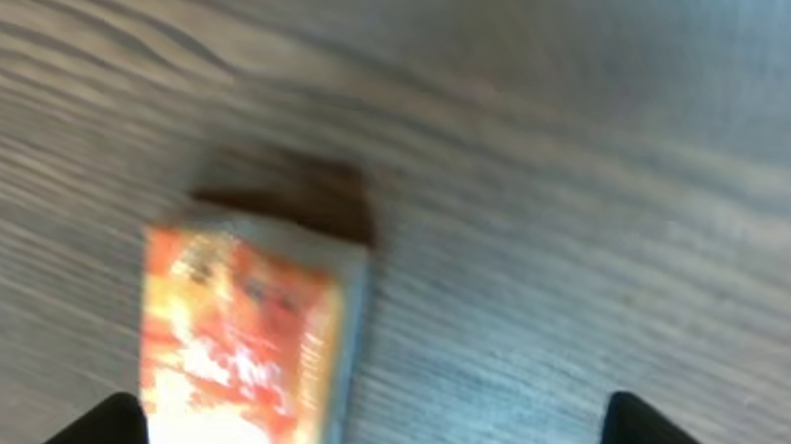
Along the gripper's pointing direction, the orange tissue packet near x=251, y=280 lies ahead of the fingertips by 5.3 cm.
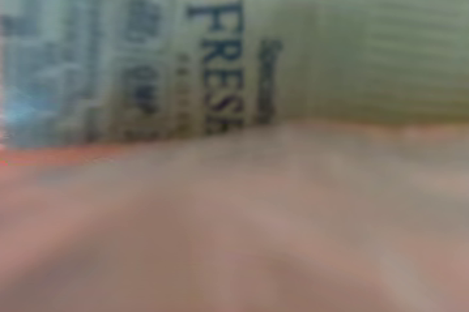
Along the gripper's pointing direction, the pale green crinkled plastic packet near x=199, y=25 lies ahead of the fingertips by 6.7 cm.
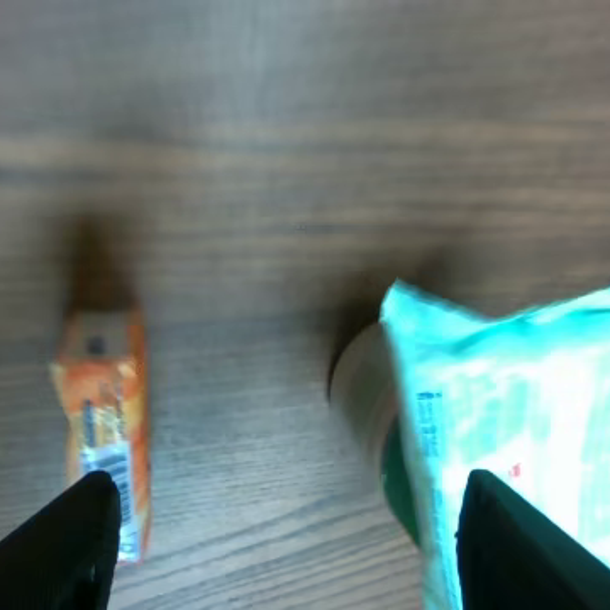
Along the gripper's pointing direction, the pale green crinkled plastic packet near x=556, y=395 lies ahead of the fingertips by 3.2 cm.
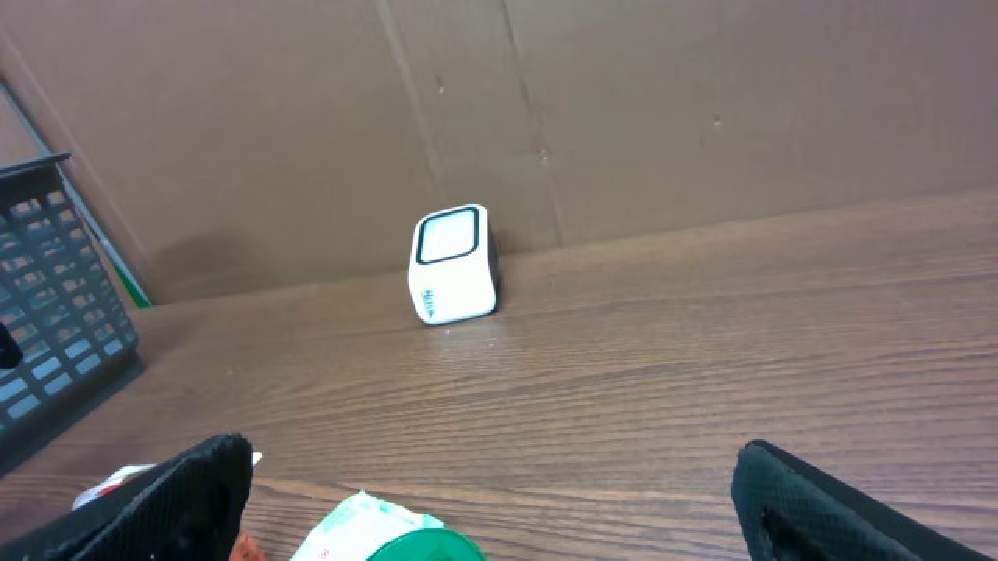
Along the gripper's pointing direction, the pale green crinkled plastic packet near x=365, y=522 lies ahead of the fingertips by 13.5 cm.
